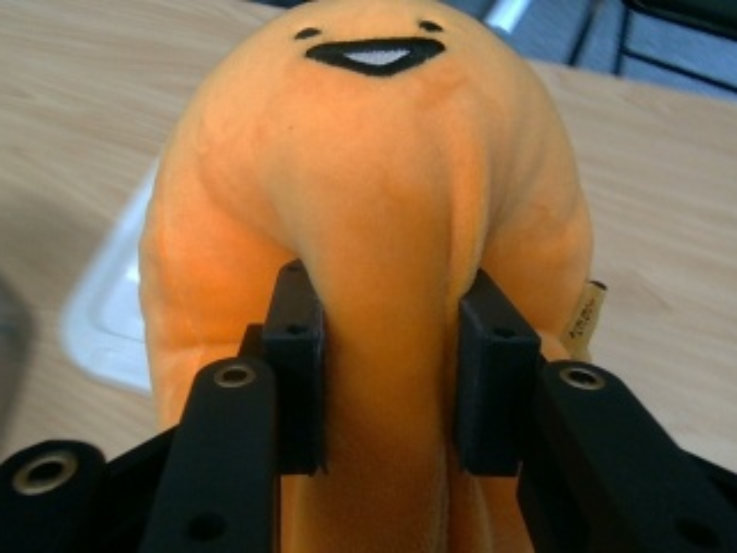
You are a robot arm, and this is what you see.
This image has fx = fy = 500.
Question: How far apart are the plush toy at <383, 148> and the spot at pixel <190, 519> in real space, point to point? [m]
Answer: 0.061 metres

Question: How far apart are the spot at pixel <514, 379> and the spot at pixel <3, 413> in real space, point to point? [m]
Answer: 0.289 metres

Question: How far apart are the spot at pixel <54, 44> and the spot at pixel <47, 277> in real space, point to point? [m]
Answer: 0.287 metres

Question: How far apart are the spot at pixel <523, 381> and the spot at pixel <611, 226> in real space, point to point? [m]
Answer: 0.264 metres

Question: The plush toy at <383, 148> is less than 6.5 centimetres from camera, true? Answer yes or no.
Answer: No

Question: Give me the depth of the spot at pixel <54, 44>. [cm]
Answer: 45.6 centimetres

